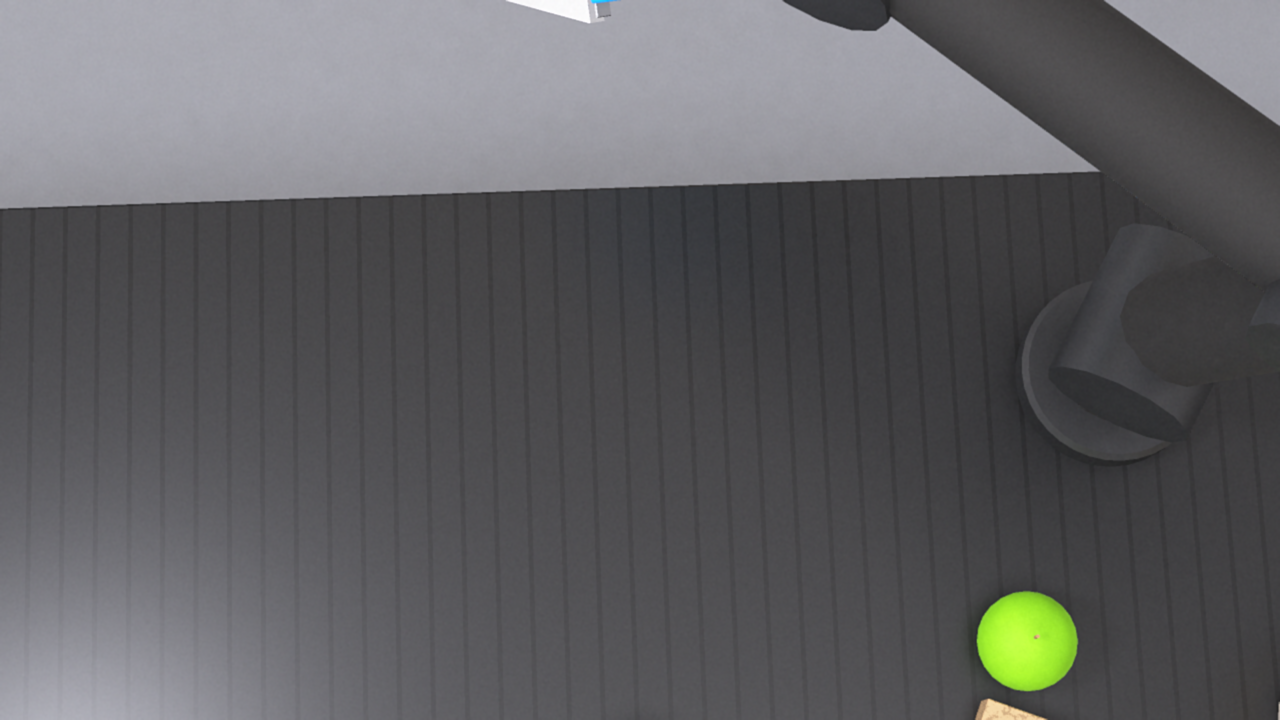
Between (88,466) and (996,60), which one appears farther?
(88,466)

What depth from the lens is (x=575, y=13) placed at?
56.34 inches

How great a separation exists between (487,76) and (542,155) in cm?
11.0

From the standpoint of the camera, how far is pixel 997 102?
2.581 metres

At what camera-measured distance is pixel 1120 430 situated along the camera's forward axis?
1.597 m

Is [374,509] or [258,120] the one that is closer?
[374,509]

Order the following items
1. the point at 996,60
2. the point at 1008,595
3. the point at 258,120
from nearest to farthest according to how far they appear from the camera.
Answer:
1. the point at 996,60
2. the point at 1008,595
3. the point at 258,120

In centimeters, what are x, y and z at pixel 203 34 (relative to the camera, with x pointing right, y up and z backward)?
(-48.7, 36.3, -258.8)

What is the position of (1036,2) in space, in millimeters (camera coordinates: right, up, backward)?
(214, 193, -1250)

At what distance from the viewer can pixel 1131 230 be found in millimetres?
1484

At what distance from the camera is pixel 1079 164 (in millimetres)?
2568

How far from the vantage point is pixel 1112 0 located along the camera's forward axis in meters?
2.606

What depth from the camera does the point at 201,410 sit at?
1.629 metres

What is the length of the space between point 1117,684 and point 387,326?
0.567m

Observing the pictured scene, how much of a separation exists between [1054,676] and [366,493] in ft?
1.600

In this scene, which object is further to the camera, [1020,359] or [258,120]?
[258,120]

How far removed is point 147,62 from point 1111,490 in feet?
4.482

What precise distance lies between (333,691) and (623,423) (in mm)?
273

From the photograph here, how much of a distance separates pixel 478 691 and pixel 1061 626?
398mm

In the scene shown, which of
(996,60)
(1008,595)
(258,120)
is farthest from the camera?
(258,120)

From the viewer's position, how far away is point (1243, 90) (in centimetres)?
258.7

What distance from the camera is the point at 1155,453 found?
1613 millimetres

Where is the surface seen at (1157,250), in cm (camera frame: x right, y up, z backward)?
(32.6, 6.9, -146.2)
